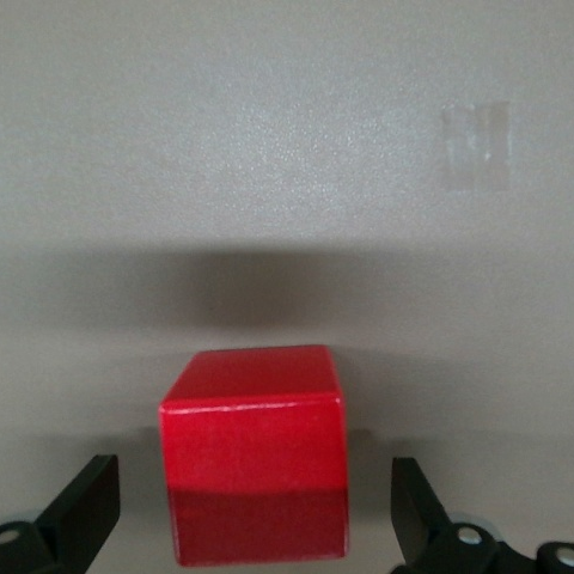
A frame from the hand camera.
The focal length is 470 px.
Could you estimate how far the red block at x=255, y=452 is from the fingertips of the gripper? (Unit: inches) 1.8 in
